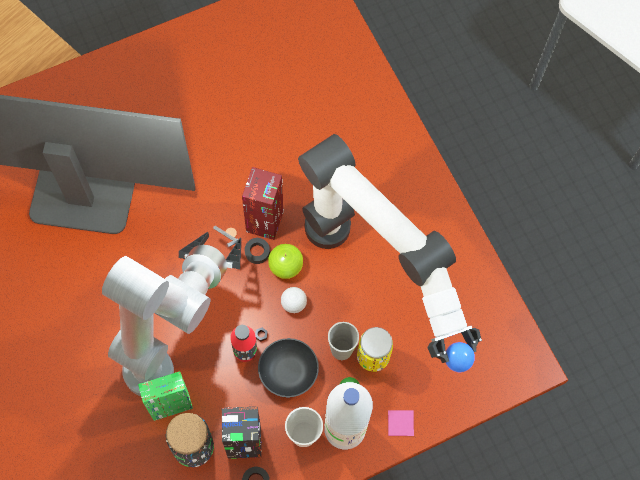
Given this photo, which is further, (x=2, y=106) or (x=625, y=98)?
(x=625, y=98)

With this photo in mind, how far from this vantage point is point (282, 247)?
2.452 m

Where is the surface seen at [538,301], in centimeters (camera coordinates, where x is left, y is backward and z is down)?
(-61.5, -317.3, 17.3)

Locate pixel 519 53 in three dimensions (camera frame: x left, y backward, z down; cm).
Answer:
(-61.2, -345.4, -57.2)

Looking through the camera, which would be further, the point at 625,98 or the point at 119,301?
the point at 625,98

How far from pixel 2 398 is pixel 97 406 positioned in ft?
0.665

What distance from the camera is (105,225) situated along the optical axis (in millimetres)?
2522

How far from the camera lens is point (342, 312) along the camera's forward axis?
8.106 ft

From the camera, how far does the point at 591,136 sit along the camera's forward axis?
335.8 cm

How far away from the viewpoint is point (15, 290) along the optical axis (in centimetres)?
247.5

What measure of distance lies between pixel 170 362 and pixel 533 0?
5.932 ft

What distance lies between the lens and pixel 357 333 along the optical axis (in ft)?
7.695

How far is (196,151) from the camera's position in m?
2.601

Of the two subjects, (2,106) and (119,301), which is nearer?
(119,301)

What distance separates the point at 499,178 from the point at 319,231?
103.1cm

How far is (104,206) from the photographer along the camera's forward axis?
2.538 metres

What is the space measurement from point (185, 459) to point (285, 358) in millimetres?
319
